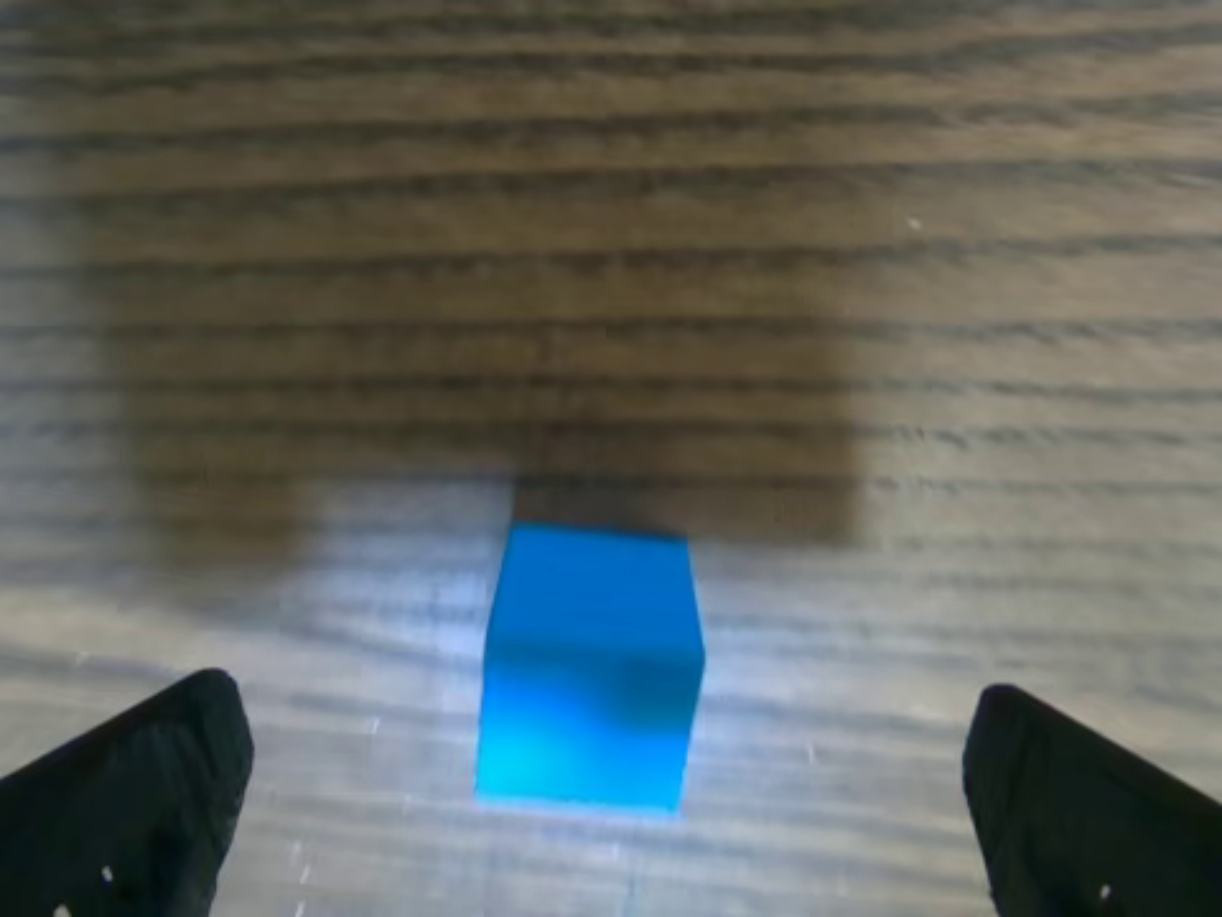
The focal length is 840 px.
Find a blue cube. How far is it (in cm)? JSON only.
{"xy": [591, 666], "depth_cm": 9.9}
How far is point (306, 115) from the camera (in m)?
0.101
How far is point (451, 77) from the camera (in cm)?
9.9
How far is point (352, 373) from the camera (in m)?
0.112
